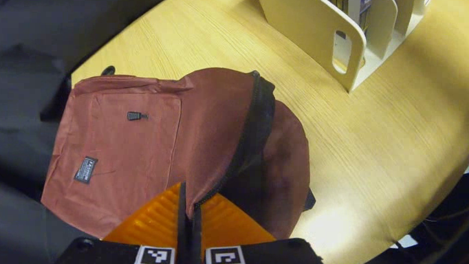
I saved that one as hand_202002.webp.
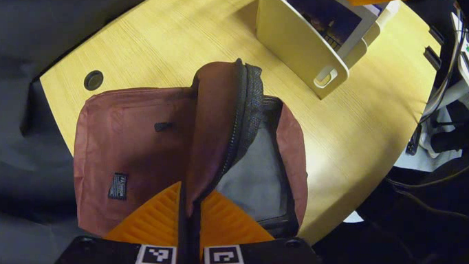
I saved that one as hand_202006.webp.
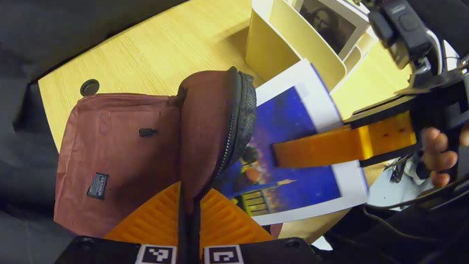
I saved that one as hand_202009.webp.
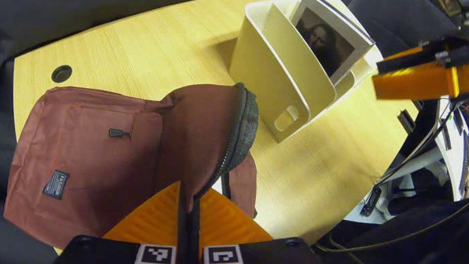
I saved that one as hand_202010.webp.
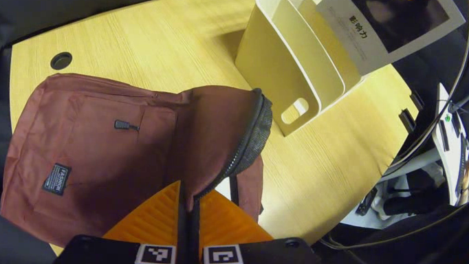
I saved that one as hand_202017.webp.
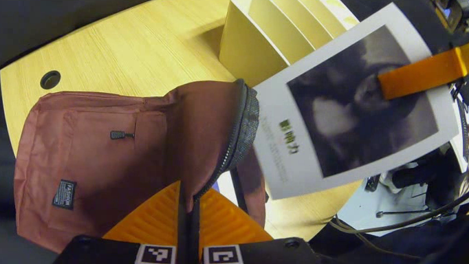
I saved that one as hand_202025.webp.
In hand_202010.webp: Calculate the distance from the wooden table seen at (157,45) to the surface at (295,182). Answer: about 236 mm
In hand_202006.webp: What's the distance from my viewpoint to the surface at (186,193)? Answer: about 121 mm
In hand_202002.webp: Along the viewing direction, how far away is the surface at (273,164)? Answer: about 180 mm
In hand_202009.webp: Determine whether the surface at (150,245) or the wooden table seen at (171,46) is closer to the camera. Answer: the surface at (150,245)
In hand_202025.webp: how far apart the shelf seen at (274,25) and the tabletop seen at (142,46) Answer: about 151 mm
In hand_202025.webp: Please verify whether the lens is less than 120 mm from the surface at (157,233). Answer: yes
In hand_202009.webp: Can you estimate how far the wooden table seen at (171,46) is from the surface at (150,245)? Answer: about 251 mm
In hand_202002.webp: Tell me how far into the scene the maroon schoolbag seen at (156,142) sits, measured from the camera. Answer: about 263 mm
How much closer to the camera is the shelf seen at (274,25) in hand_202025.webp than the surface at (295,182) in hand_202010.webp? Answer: 43 mm
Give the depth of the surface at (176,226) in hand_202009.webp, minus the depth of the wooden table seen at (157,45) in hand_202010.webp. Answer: -141 mm
